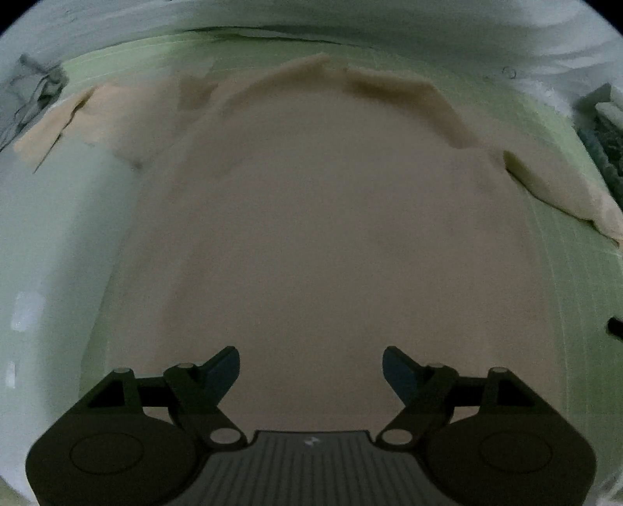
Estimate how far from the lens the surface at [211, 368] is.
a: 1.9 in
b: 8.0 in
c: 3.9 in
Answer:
c
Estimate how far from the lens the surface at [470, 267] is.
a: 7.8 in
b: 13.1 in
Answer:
a
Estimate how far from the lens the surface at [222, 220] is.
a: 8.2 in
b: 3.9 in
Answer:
a
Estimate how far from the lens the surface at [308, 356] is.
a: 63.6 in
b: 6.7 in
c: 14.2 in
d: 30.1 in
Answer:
b
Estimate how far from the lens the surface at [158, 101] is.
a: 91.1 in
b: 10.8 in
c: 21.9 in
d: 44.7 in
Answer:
b
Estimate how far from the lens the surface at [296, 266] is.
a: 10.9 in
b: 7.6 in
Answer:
b
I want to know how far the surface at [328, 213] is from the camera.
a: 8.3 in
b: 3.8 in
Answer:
a
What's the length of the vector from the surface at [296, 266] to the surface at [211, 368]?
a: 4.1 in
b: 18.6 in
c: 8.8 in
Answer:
a
